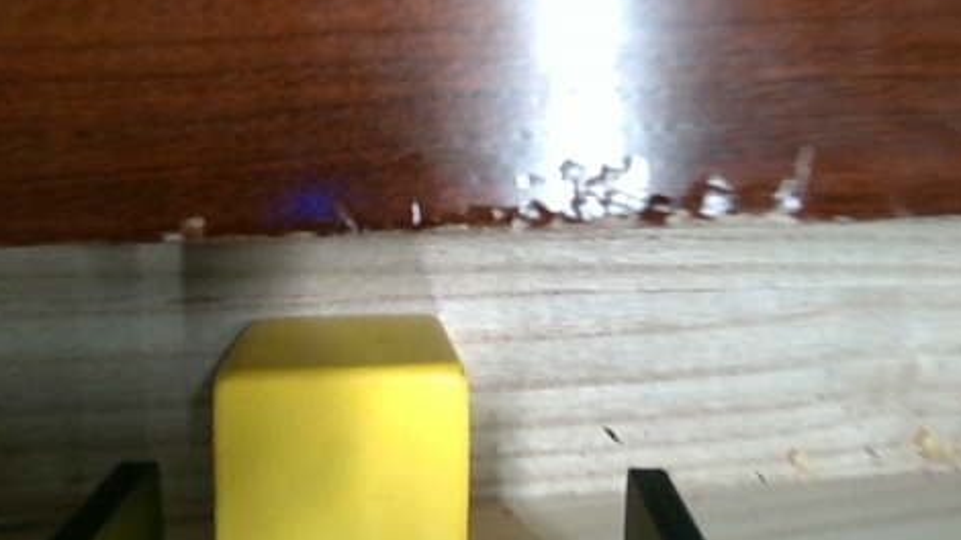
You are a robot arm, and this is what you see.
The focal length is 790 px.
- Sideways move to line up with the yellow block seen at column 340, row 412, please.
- Left 1.2 centimetres
